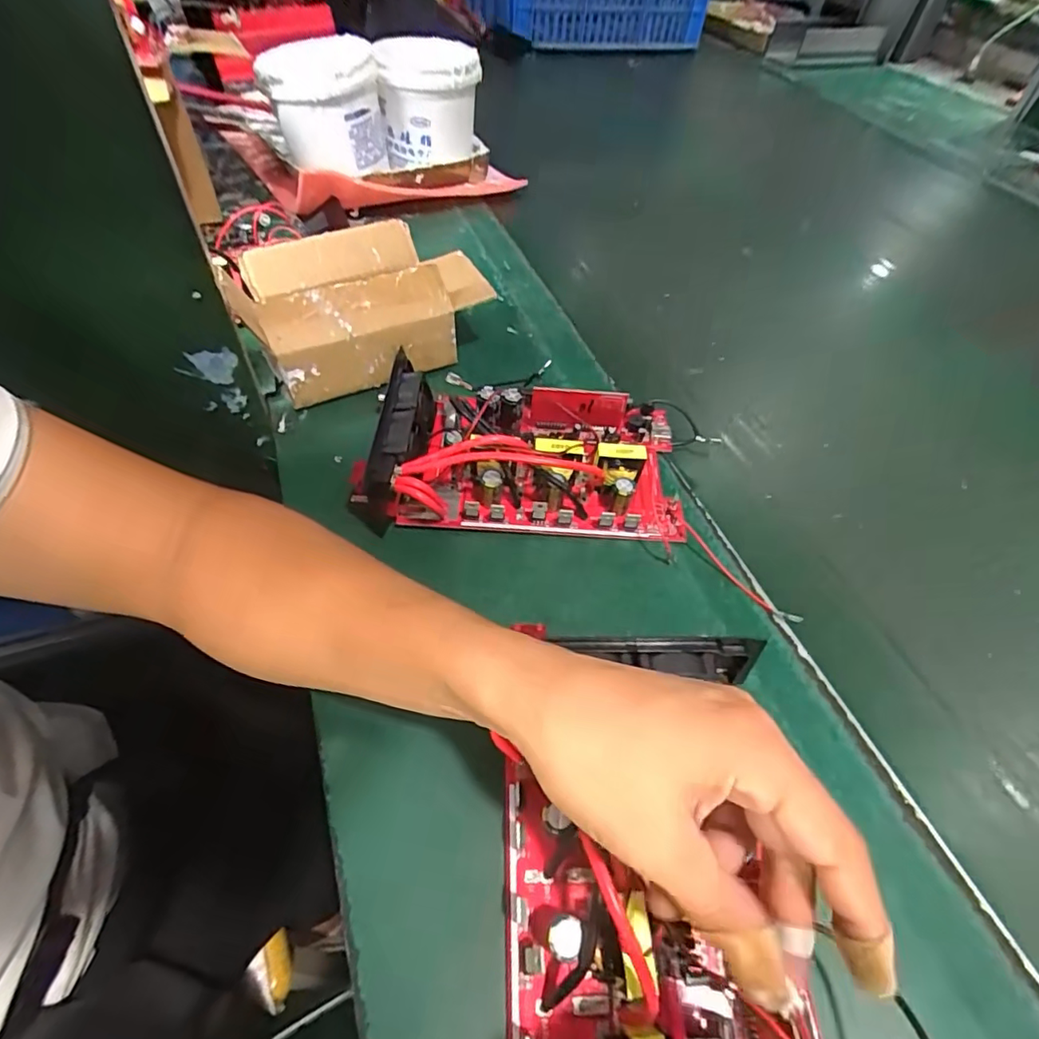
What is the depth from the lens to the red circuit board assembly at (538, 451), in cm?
39.4
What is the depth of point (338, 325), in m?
0.430
